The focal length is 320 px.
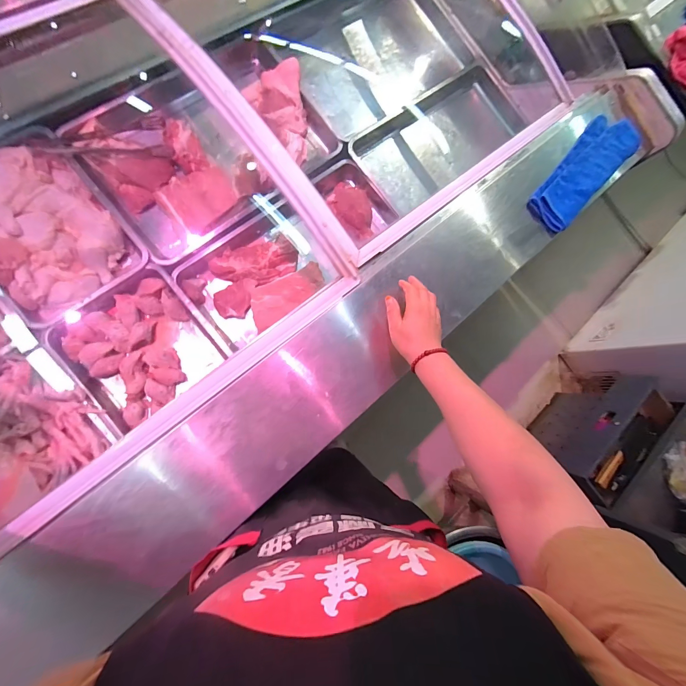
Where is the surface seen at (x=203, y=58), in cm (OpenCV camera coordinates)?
(-25.7, -52.4, 58.4)

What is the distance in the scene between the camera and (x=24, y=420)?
63.8 cm

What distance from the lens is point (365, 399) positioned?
1.873 ft

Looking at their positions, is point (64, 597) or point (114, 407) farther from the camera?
point (114, 407)

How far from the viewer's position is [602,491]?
1041 mm

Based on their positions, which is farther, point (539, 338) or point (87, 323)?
point (539, 338)

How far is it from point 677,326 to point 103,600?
1.797 metres

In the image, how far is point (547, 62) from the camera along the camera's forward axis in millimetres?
753

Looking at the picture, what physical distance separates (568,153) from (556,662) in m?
0.927

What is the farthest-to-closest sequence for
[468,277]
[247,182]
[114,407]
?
1. [247,182]
2. [114,407]
3. [468,277]

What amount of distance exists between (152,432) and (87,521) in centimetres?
14.3

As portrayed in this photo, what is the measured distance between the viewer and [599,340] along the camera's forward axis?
1444 mm

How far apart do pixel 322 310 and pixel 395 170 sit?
0.593 meters

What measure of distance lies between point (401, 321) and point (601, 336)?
4.766 ft

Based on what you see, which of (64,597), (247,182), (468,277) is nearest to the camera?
(64,597)

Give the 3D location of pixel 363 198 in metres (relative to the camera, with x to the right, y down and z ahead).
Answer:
(0.055, -0.389, 0.856)

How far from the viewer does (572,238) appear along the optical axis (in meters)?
1.776

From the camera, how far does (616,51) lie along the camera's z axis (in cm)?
75.3

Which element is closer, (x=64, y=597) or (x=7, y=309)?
(x=64, y=597)

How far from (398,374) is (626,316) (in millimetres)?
1467

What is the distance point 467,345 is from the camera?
1394 millimetres

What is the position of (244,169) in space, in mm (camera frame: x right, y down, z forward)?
(-246, -435, 793)

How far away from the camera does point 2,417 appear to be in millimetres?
630
